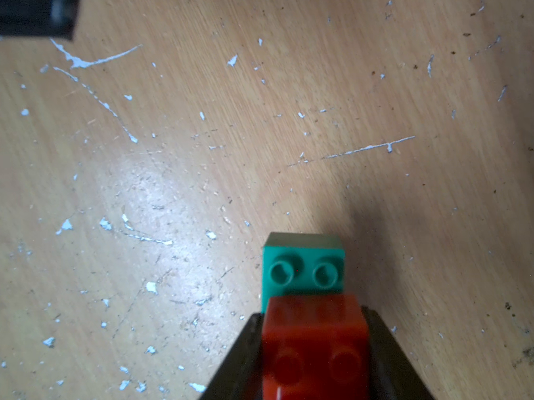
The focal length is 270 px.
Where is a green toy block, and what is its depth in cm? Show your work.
Position in the image: (303, 259)
Opposite edges: (262, 272), (343, 275)
Size in pixels = √((343 − 262)² + (275 − 272)²) = 81 px
Real size ≈ 2.9 cm
Depth = focal length × real size / size in pixels = 270 × 2.9 / 81 = 9.7 cm
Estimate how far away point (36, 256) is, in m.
0.177
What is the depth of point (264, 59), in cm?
16.8
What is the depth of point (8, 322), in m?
0.180
